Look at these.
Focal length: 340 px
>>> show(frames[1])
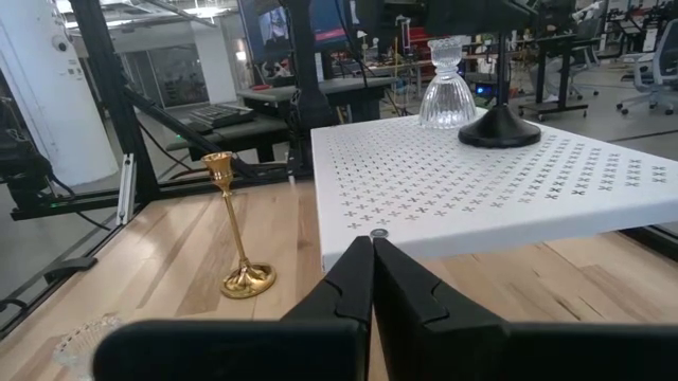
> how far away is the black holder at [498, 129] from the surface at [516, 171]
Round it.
Measured in 3D, the distance from the surface at [516, 171] to the black holder at [498, 129] is 3 inches.
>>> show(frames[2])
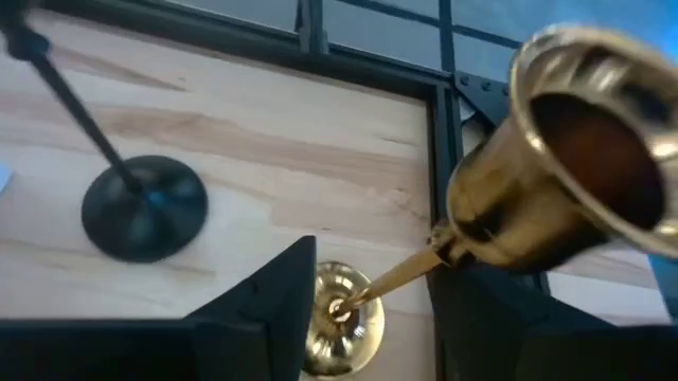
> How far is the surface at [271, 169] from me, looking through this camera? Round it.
The surface at [271, 169] appears at a camera distance of 10 inches.
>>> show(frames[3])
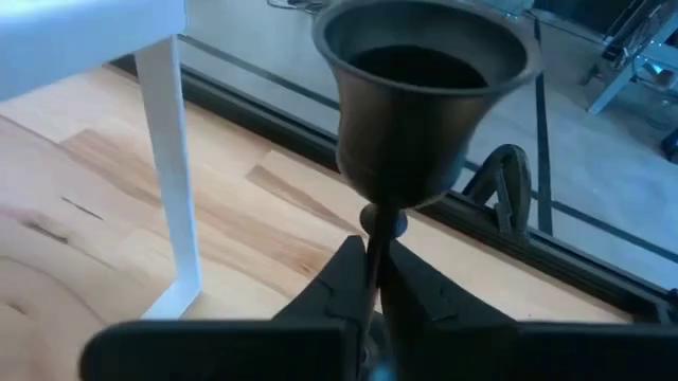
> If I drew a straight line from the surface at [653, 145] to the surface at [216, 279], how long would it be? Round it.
The segment joining the surface at [653, 145] and the surface at [216, 279] has a length of 134 inches.
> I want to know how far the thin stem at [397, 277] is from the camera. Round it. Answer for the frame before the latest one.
The distance between the lens and the thin stem at [397, 277] is 5 inches.
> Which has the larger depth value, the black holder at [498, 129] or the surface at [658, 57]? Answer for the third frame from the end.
Measured from the camera, the farther of the black holder at [498, 129] and the surface at [658, 57] is the surface at [658, 57].
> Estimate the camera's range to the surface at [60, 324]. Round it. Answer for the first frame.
The image puts the surface at [60, 324] at a depth of 15 inches.
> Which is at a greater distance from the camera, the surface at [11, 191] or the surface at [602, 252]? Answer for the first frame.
Looking at the surface at [11, 191] and the surface at [602, 252], the one further back is the surface at [11, 191].
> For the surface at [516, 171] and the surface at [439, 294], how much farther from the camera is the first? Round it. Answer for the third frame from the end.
The front-to-back separation from the surface at [439, 294] back to the surface at [516, 171] is 7 inches.
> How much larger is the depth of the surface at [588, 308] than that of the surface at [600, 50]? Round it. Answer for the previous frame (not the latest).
The difference in camera distance, the surface at [588, 308] minus the surface at [600, 50], is 7 inches.
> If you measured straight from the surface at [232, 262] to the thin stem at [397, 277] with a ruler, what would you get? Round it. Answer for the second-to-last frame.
The 3D distance between the surface at [232, 262] and the thin stem at [397, 277] comes to 5 inches.
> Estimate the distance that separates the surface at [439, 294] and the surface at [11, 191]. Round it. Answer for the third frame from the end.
The Euclidean distance from the surface at [439, 294] to the surface at [11, 191] measures 38 inches.
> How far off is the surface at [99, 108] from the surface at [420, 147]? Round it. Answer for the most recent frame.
The distance of the surface at [420, 147] from the surface at [99, 108] is about 12 inches.
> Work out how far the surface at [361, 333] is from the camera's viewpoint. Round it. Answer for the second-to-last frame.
The depth of the surface at [361, 333] is 8 inches.
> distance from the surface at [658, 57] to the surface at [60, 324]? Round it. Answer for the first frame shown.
The estimated distance from the surface at [60, 324] to the surface at [658, 57] is 210 inches.
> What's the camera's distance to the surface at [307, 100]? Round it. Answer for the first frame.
Relative to the camera, the surface at [307, 100] sits at a depth of 27 inches.
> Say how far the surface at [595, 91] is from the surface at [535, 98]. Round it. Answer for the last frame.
Taking depth into account, the surface at [595, 91] and the surface at [535, 98] are 35 inches apart.
